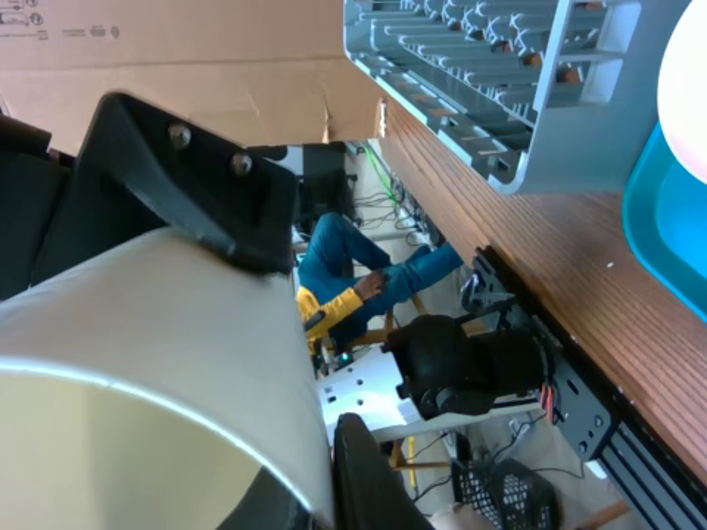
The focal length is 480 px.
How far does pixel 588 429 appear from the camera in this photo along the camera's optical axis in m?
0.424

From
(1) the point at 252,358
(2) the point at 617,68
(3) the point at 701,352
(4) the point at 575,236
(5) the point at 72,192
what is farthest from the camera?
(4) the point at 575,236

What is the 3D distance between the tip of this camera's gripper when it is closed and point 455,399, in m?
0.350

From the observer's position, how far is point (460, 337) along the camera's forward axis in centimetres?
43.4

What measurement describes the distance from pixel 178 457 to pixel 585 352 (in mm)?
428

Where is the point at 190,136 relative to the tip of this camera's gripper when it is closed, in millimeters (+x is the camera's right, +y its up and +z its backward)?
(-40, 70, -35)

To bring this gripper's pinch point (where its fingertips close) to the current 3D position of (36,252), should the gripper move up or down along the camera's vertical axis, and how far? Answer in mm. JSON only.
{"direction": "up", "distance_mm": 38}

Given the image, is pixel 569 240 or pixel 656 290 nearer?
pixel 656 290

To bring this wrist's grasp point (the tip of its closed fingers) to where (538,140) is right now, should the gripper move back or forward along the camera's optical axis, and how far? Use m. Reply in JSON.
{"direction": "forward", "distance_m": 0.230}

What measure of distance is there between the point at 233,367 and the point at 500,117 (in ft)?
1.526

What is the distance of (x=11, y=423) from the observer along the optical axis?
8.3cm

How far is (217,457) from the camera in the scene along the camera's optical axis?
10.9 centimetres

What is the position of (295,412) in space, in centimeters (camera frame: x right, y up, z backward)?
(-0.8, -2.1, -6.8)

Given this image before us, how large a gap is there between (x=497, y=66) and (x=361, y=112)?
0.406 metres

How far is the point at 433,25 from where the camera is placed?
58.1 centimetres

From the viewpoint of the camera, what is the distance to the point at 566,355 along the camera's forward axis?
44.8 cm

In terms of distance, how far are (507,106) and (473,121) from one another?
0.113ft

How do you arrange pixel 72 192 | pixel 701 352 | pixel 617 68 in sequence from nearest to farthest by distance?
pixel 72 192
pixel 617 68
pixel 701 352

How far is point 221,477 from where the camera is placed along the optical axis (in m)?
0.107

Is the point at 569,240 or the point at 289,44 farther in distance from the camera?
the point at 289,44

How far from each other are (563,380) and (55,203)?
437mm

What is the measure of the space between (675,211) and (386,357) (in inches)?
9.59

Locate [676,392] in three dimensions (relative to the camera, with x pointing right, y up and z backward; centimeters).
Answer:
(23.8, -9.4, -36.5)

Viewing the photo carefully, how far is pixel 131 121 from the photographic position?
0.400 ft

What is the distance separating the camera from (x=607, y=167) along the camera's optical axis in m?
0.353

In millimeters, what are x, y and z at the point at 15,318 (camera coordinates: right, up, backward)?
(-44, -7, -59)

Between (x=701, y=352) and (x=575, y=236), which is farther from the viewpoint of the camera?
(x=575, y=236)
